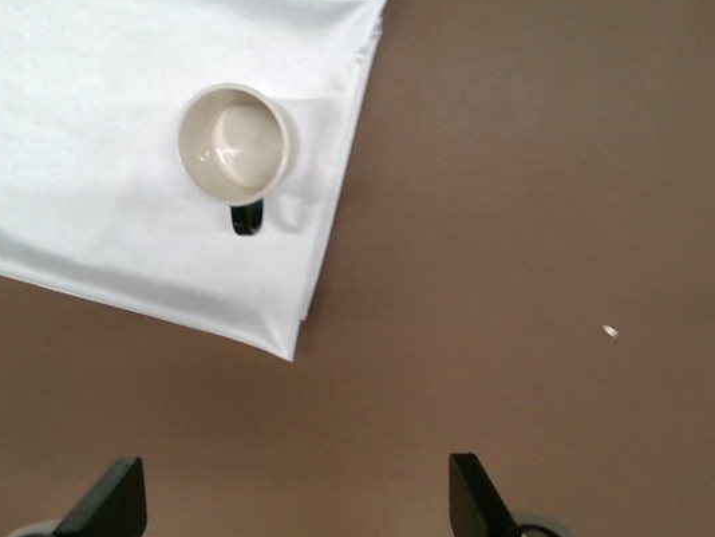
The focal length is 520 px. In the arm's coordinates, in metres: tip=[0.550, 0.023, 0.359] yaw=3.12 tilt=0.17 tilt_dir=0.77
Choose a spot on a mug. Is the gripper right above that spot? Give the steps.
Mug: at (232, 137)
Spot straight below the gripper: (362, 248)
Gap right in the picture ~ -0.124 m
Gap up in the picture ~ 0.107 m
Picture right, in the arm's axes = (cos(yaw), sin(yaw)) = (cos(3.12), sin(3.12)) = (-1.000, 0.022)
Picture up, in the arm's axes = (-sin(yaw), cos(yaw)) = (-0.022, -1.000)
Move = gap right * picture right + gap up * picture up = -0.124 * (-1.000, 0.022) + 0.107 * (-0.022, -1.000) = (0.122, -0.110) m
Target = tip + move = (0.550, 0.023) + (0.122, -0.110) = (0.672, -0.087) m
Distance to move = sqrt(0.122**2 + (-0.110)**2) = 0.164 m
Lined up (within 0.02 m)? 0.164 >= 0.02, so no
